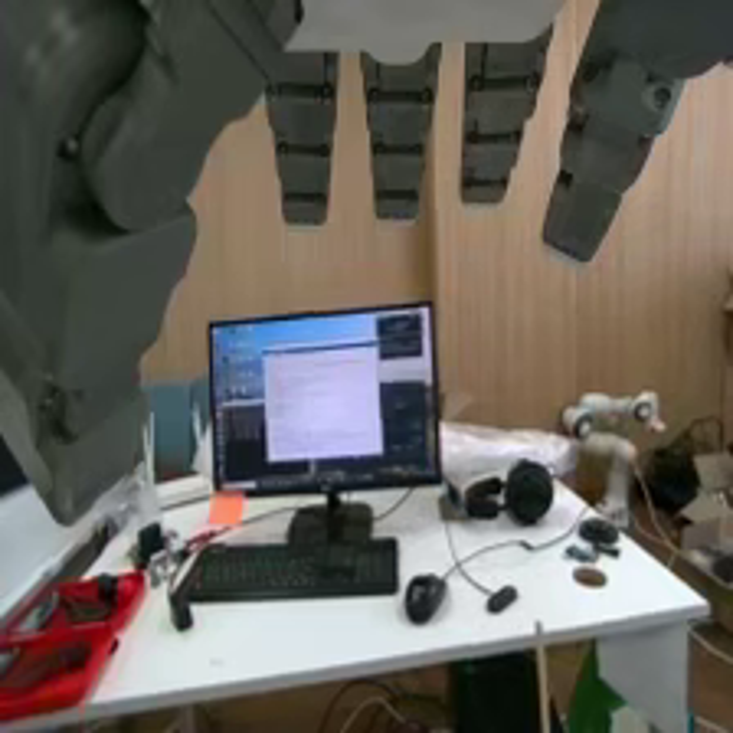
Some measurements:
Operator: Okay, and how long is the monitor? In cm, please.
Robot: 52.7 cm
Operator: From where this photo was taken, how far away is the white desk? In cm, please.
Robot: 77.1 cm
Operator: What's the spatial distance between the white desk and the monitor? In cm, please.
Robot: 49.5 cm
